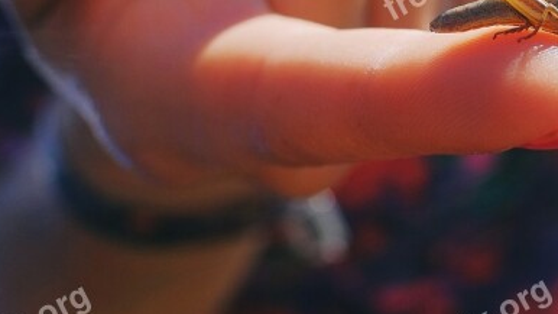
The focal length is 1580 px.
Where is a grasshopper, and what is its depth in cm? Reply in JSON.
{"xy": [537, 3], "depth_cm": 24.0}
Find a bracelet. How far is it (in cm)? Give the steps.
Position in the image: (221, 225)
Endpoints: (54, 184), (349, 242)
Apparent span = √((349 − 54)² + (242 − 184)²) = 301 px
Physical span ≈ 5.0 cm
Depth = focal length × physical span / apparent span = 1580 × 5.0 / 301 = 26.2 cm
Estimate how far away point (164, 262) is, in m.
0.268
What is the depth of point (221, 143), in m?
0.215
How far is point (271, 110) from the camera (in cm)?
20.6
